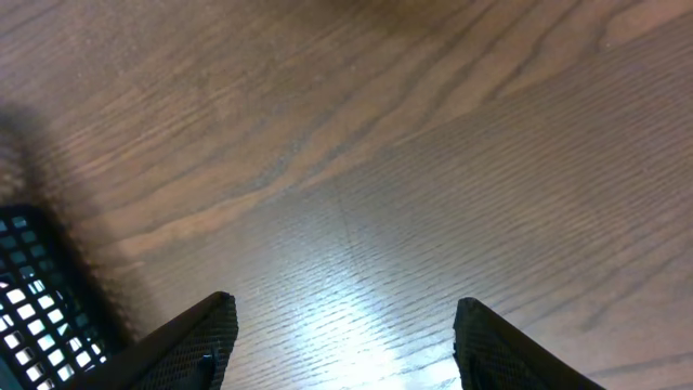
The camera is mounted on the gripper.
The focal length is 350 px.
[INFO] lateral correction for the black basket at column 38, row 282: left
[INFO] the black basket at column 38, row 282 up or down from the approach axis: down
